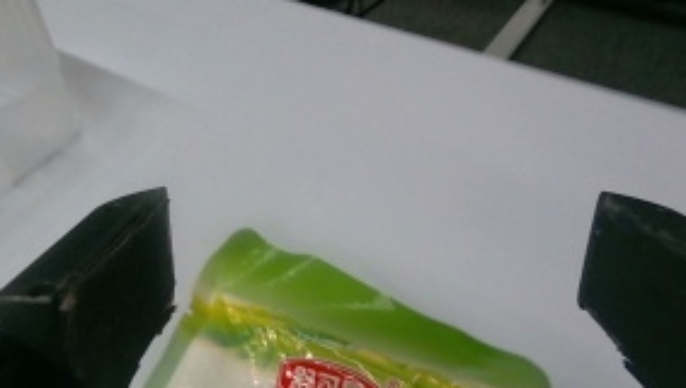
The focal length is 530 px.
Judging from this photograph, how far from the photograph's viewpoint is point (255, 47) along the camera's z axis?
15.70 inches

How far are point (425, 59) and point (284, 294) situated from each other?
22.3cm

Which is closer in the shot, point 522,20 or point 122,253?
point 122,253

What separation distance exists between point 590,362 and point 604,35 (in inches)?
61.96

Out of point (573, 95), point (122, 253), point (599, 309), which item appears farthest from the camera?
point (573, 95)

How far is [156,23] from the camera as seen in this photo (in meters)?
0.427

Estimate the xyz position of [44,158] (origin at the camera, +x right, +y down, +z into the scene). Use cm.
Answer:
(-18.3, -2.2, 31.6)

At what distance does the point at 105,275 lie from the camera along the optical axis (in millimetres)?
63

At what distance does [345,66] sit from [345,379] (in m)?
0.241

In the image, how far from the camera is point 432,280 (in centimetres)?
25.8

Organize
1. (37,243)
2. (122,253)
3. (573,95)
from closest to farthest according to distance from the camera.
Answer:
(122,253) < (37,243) < (573,95)

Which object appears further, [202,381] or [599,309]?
[202,381]

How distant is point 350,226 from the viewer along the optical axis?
281 millimetres

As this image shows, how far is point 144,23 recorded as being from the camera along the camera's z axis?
42.7 centimetres

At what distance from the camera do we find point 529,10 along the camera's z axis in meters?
1.612

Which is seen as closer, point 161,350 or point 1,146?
point 161,350

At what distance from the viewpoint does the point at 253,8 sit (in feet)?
1.437

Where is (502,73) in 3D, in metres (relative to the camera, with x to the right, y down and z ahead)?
(0.110, -0.083, 0.367)

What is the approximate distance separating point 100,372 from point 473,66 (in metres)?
0.351

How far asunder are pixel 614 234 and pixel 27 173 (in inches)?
12.71

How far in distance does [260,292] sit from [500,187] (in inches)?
5.85

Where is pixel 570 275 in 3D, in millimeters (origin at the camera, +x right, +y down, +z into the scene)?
(110, 39, 258)

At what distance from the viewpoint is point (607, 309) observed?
8.9 cm
